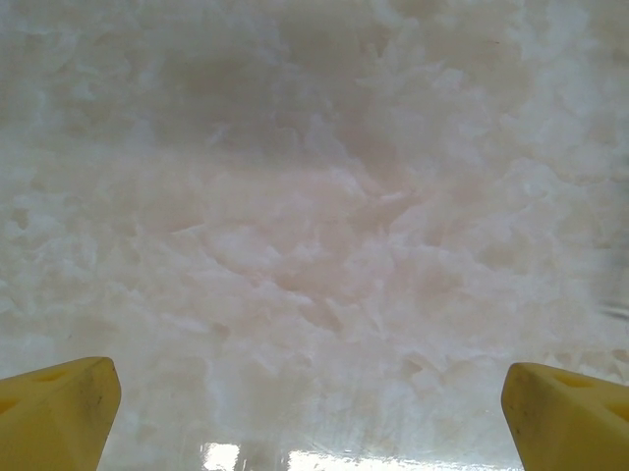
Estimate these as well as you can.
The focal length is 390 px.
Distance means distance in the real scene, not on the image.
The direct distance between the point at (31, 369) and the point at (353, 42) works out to 11.4 in.
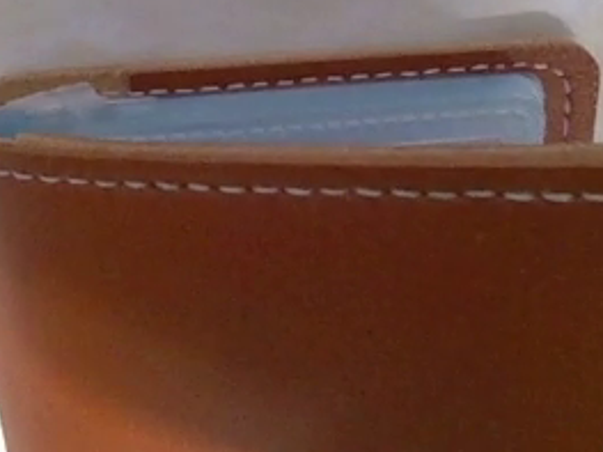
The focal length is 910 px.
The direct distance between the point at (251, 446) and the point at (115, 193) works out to 1.1 in.
